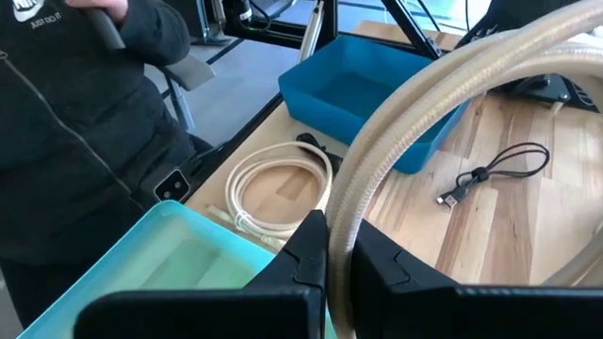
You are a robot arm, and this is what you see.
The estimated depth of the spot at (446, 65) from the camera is 8 cm.
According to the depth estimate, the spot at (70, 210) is 42 cm from the camera.
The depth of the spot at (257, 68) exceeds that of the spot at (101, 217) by 172 cm.
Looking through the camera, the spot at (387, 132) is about 8 cm away.
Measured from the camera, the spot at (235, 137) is 49 cm away.
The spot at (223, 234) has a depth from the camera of 31 cm.
